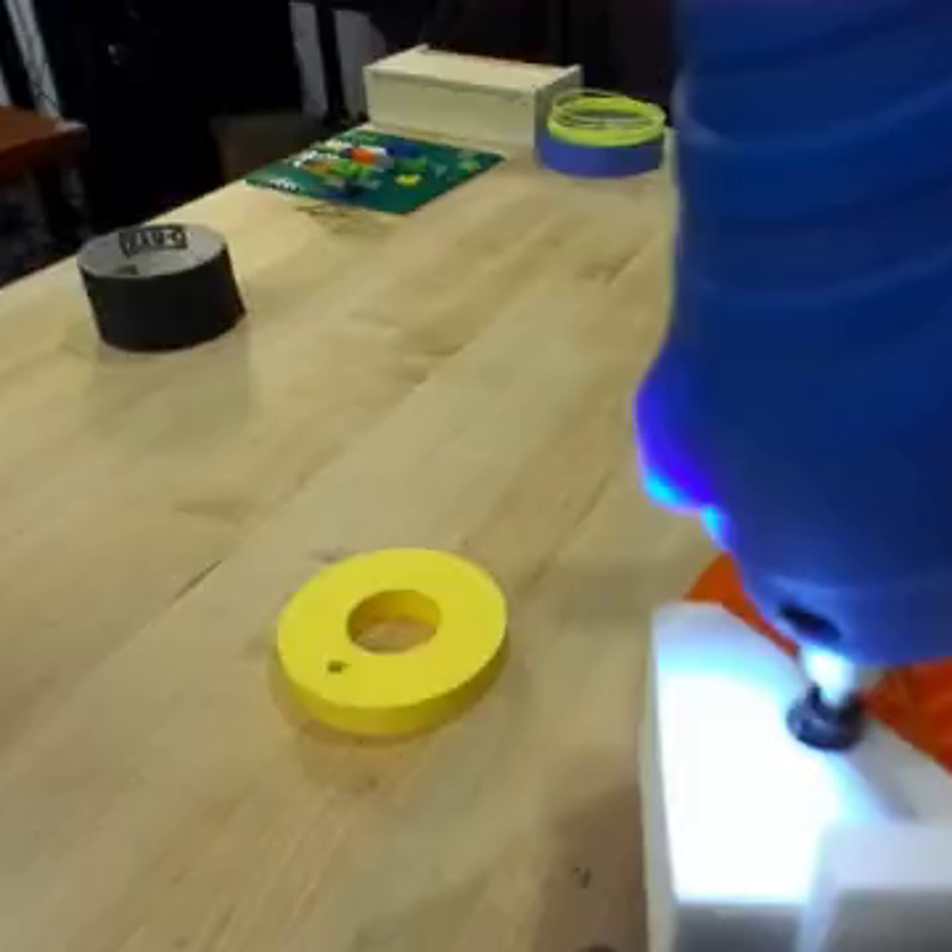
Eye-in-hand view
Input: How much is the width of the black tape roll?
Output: 83mm
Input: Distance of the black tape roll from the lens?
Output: 568mm
